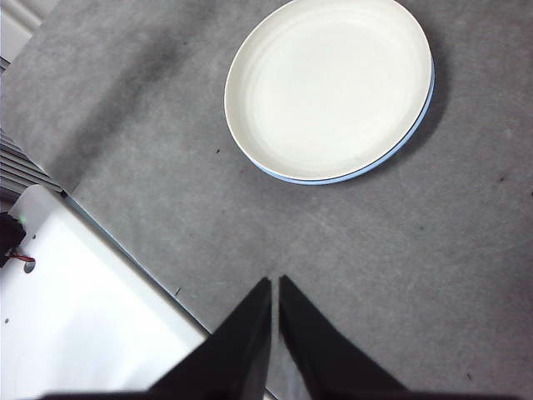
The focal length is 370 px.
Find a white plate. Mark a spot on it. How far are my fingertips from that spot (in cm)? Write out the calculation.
Where the fingertips would meet: at (276, 289), depth ≈ 12.3 cm
White plate: at (330, 82), depth ≈ 39.2 cm
Ahead = object depth - fingertip depth = 39.2 - 12.3 = 26.9 cm
Right of the fingertips ≈ 5.8 cm
Down from the fingertips ≈ -15.0 cm
Total distance = sqrt(ahead^2 + right^2 + down^2) = sqrt(26.9^2 + 5.8^2 + (-15.0)^2) = 31.3 cm
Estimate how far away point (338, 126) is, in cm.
37.1
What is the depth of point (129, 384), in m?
0.37
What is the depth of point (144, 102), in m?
0.50
